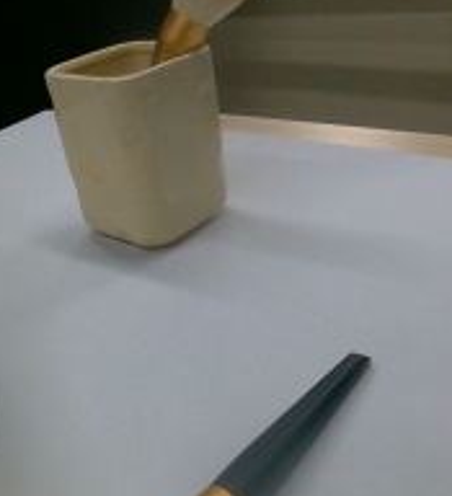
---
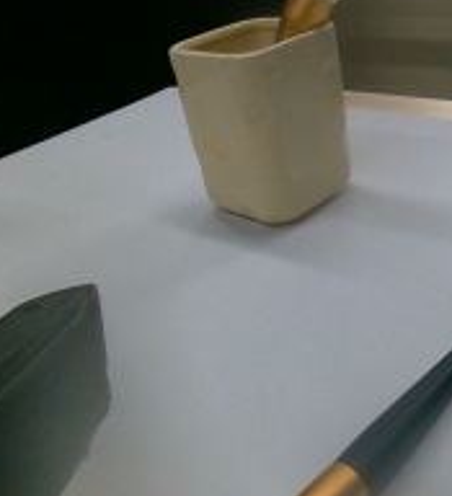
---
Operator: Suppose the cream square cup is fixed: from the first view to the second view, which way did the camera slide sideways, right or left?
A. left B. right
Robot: A
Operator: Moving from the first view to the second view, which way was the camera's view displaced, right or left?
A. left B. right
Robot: A
